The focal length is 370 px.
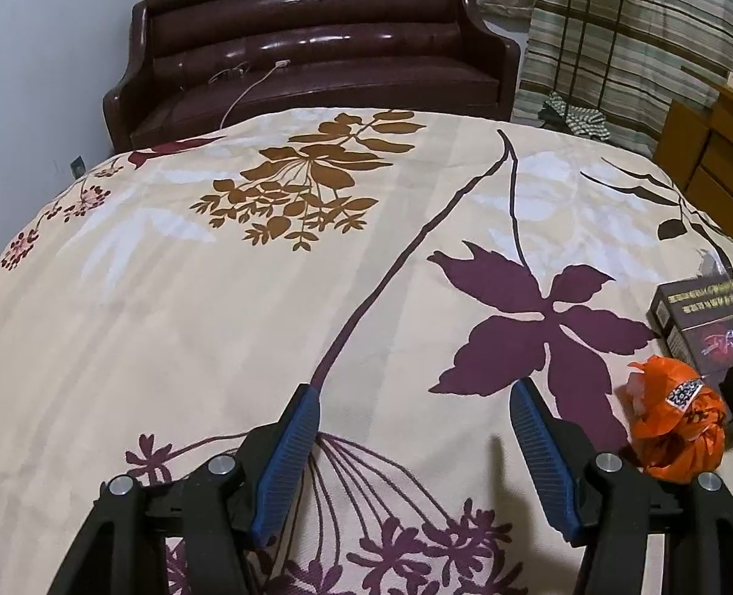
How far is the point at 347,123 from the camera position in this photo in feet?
1.27

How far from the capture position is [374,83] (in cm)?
135.0

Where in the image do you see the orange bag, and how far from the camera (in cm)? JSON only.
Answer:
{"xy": [675, 422], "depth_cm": 9.4}

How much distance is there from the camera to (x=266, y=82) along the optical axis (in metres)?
1.38

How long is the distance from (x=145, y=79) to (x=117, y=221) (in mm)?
1681

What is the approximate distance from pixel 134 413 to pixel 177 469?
0.04 metres

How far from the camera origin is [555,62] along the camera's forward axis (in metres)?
1.61

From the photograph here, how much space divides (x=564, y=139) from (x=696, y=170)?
1.41 m

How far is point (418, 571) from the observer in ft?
0.32

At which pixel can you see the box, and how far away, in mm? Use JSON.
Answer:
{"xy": [706, 327], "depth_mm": 124}

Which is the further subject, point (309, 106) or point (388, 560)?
point (309, 106)

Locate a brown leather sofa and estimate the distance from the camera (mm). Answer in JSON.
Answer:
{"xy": [311, 55], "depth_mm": 1551}

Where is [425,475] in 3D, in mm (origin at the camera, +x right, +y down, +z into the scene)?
(20, 64, 122)

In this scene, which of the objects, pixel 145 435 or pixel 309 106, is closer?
pixel 145 435

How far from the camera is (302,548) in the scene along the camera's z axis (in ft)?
0.34

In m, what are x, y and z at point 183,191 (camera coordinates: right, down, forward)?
(-0.151, -0.084, 0.268)

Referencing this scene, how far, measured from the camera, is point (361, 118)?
396 mm

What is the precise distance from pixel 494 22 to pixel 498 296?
236.2 centimetres

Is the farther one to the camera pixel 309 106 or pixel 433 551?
pixel 309 106

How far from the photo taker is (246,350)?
0.16 m
